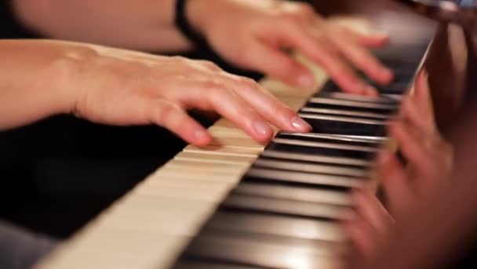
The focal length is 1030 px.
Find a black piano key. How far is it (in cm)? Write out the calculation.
Position in the image: (276, 227)
Opposite edges: (209, 221), (345, 235)
Size in pixels = √((345 - 209)² + (235 - 221)²) = 137 px
Physical size ≈ 8.5 cm
Depth = focal length × physical size / size in pixels = 1030 × 8.5 / 137 = 63.9 cm
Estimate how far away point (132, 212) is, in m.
0.648
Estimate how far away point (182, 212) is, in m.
0.650
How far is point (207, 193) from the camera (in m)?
0.677
